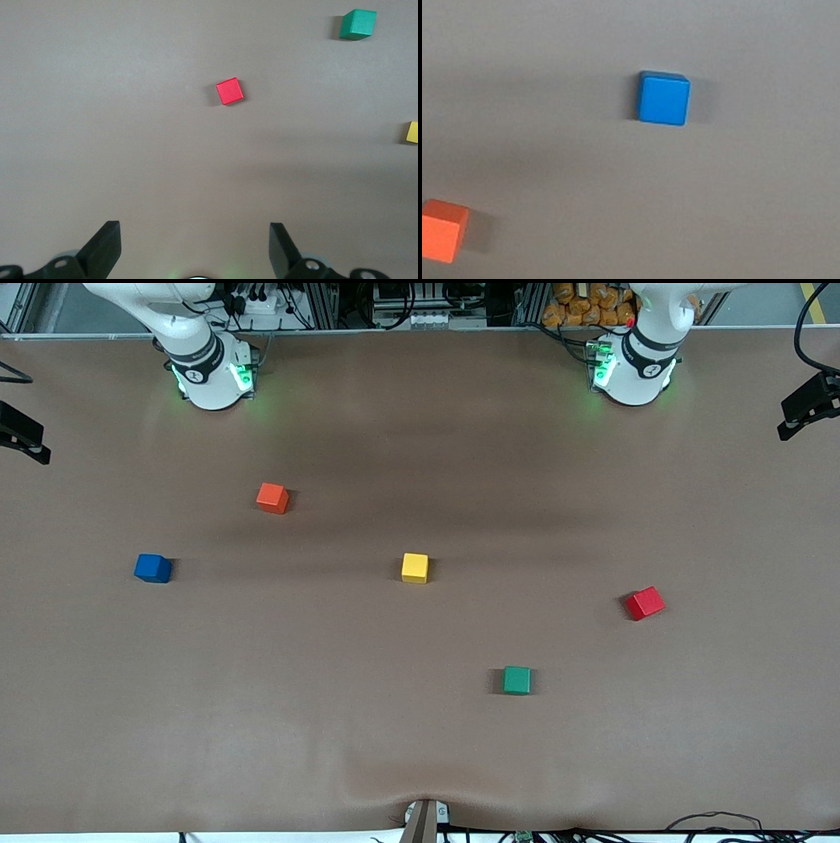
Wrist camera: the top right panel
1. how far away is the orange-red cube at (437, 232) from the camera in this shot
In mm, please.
Around 623mm.
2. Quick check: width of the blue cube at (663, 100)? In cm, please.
About 5.6cm.
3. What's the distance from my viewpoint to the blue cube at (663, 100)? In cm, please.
I'd estimate 59.3cm.
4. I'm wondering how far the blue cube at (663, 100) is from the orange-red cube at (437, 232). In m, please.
I get 0.293m.
